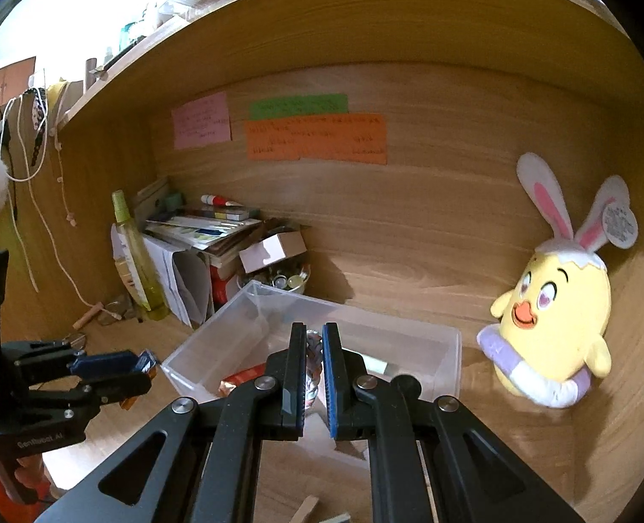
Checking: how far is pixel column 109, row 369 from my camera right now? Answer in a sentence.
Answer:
From the lens, pixel column 109, row 369 is about 13.5 cm away.
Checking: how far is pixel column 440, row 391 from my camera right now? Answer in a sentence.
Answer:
From the lens, pixel column 440, row 391 is about 23.1 cm away.
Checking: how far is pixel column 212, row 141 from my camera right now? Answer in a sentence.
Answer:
From the lens, pixel column 212, row 141 is about 38.2 cm away.
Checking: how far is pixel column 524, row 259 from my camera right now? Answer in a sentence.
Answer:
From the lens, pixel column 524, row 259 is about 27.9 cm away.
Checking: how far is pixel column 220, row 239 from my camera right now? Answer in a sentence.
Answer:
From the lens, pixel column 220, row 239 is about 32.2 cm away.
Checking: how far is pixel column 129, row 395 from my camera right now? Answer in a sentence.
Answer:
From the lens, pixel column 129, row 395 is about 12.2 cm away.
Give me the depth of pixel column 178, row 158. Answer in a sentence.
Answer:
The distance from the camera to pixel column 178, row 158 comes out to 42.4 cm.
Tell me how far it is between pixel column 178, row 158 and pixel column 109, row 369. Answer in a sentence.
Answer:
A string stretched from pixel column 178, row 158 to pixel column 109, row 369 would measure 42.0 cm.
